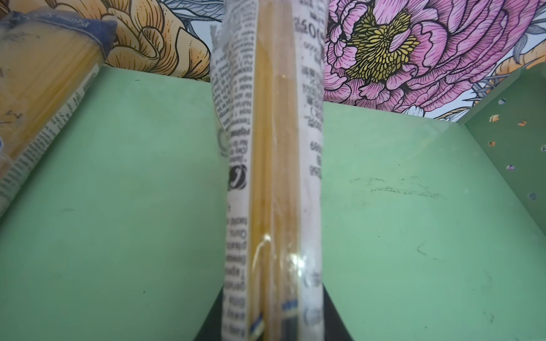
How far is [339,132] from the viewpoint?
0.21m

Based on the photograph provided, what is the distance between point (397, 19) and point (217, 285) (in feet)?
1.05

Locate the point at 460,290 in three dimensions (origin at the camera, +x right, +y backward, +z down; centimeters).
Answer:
(12.7, -14.7, 7.5)

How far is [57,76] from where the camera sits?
140 mm

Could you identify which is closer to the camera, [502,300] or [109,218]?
[109,218]

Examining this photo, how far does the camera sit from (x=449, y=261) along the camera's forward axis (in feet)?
0.52

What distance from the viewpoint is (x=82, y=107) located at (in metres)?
0.16

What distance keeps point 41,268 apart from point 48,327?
27 millimetres

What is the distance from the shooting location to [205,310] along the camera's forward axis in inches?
4.49

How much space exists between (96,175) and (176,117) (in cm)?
6.8

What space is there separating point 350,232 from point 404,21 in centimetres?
25.5

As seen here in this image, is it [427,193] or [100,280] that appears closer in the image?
[100,280]

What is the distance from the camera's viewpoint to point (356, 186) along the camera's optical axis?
176mm

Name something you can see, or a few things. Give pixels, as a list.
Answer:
- clear spaghetti bag (273, 173)

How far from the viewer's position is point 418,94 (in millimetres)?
335

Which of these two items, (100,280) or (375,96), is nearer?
(100,280)

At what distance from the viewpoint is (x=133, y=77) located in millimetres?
189

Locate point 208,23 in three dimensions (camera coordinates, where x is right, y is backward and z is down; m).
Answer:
(-0.078, -0.247, -0.166)
